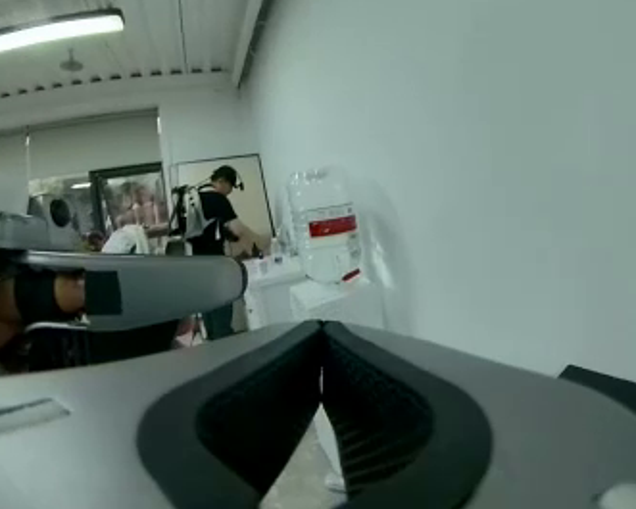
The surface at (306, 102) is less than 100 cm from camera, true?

no

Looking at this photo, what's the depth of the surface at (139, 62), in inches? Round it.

Close to 101 in.

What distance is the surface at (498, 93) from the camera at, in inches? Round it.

I'd estimate 20 in.

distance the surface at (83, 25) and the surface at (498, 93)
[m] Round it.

I'd say 2.48 m.

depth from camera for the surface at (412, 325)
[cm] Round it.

It's 110 cm away.

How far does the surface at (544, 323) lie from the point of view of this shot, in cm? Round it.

The depth is 57 cm.

